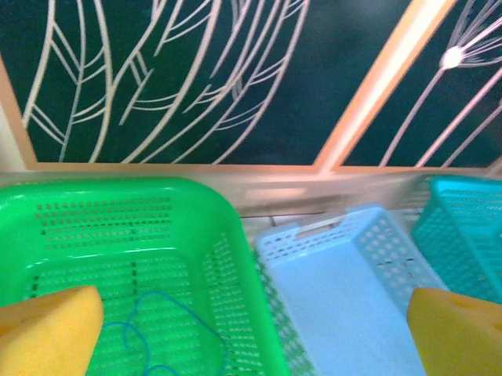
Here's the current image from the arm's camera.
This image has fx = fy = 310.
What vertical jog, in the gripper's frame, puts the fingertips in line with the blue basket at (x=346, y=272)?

Down by 0.231 m

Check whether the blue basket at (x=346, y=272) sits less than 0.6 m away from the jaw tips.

Yes

